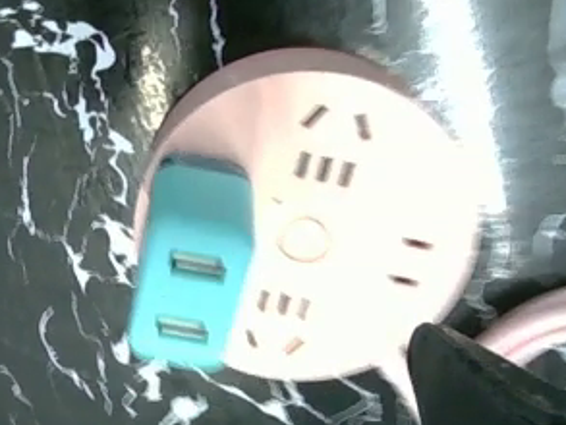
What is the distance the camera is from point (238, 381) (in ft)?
0.913

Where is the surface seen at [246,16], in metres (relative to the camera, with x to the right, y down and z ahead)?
(-0.011, -0.058, 0.226)

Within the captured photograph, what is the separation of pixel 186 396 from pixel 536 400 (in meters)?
0.194

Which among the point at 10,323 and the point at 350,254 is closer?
the point at 350,254

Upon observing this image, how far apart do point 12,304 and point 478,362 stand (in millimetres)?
189

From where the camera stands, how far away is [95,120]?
23.6 centimetres

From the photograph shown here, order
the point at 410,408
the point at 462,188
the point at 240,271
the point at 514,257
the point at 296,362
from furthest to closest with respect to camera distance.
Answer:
the point at 410,408 → the point at 514,257 → the point at 296,362 → the point at 462,188 → the point at 240,271

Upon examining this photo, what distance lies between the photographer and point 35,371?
0.895 ft

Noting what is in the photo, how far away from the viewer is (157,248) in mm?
172

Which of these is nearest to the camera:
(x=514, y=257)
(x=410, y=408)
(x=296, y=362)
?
(x=296, y=362)

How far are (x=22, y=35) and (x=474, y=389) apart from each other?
17.1cm

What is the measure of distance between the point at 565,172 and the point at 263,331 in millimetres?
109

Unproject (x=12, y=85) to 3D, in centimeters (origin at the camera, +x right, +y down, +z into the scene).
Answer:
(-8.5, -4.0, 23.0)

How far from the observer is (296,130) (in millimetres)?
210

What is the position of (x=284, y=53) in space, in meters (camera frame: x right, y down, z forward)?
(0.000, -0.046, 0.223)

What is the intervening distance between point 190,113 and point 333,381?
0.406ft

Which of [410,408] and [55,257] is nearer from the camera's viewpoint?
[55,257]

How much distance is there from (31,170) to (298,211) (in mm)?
90

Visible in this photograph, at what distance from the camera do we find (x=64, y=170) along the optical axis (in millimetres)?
242

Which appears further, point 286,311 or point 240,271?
point 286,311

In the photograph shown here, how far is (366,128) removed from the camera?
21.1 cm

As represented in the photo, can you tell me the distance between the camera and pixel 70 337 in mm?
267

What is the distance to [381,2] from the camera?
0.227 m
